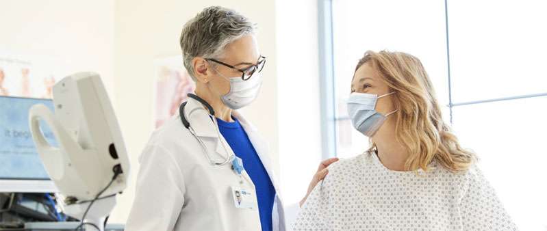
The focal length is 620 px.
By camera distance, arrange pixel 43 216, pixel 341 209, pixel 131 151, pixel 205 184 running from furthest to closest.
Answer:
pixel 131 151, pixel 43 216, pixel 341 209, pixel 205 184

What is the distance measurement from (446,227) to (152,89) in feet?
9.51

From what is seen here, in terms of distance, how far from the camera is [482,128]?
3.35m

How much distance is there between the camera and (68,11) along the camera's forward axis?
4.29m

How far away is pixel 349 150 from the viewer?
3879mm

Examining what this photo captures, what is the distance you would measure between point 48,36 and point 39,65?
22 centimetres

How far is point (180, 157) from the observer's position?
61.8 inches

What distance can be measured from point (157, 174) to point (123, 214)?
10.1 feet

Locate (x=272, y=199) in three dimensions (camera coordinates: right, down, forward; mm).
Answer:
(-2, 243, 1803)

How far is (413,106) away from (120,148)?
2.87ft

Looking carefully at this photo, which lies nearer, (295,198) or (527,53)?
(527,53)

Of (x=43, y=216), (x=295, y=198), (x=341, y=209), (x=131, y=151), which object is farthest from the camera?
(x=131, y=151)

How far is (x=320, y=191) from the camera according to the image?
78.7 inches

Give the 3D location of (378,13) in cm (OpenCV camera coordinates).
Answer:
(64, -62, 378)

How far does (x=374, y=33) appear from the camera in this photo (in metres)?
3.79

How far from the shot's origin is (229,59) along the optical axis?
1689 millimetres

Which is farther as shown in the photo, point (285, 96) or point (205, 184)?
point (285, 96)

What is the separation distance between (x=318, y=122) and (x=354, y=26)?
2.12 feet

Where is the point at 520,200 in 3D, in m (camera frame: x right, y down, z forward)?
(1.26, 0.43, 3.16)

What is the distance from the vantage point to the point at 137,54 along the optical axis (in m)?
4.43

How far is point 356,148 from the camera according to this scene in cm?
382

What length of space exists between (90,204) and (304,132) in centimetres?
233
